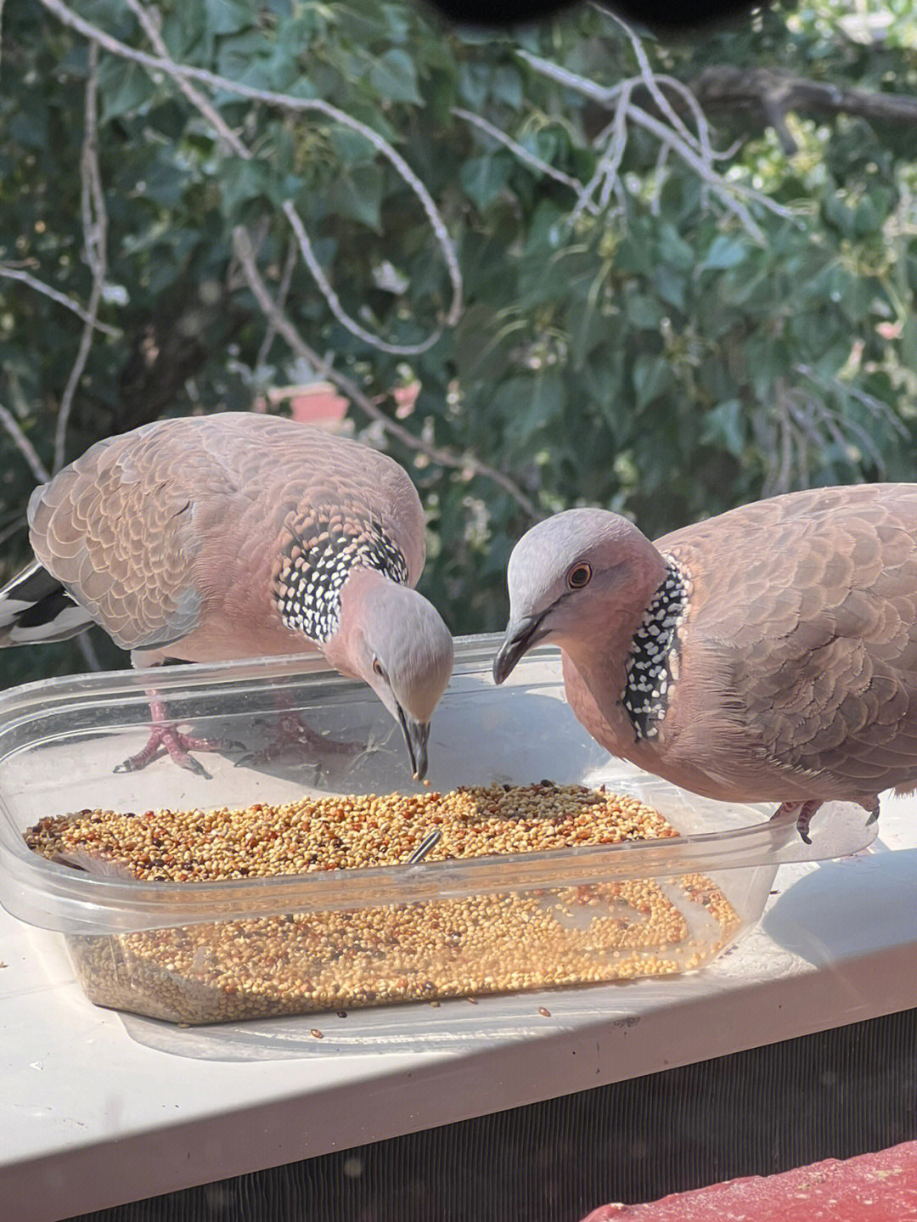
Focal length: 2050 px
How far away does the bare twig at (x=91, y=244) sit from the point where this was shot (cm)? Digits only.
98.5

